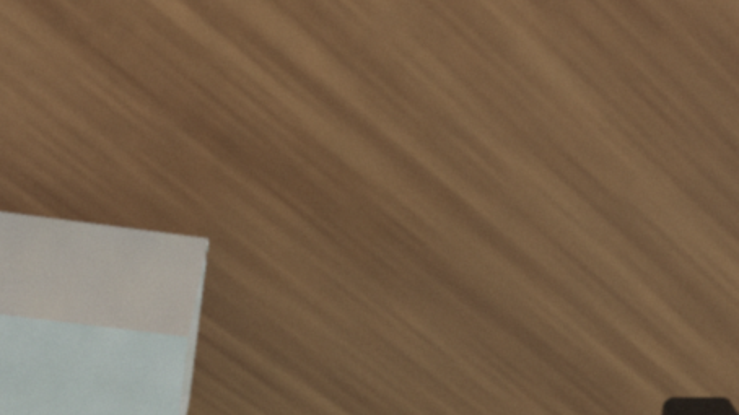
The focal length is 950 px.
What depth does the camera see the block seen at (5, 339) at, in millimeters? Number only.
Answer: 120
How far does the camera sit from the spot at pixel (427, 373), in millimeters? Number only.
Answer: 160
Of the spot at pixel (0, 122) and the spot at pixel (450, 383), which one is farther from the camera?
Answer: spot at pixel (450, 383)
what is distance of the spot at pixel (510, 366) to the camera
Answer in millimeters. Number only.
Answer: 161
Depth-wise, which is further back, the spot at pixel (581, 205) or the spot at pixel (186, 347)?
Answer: spot at pixel (581, 205)
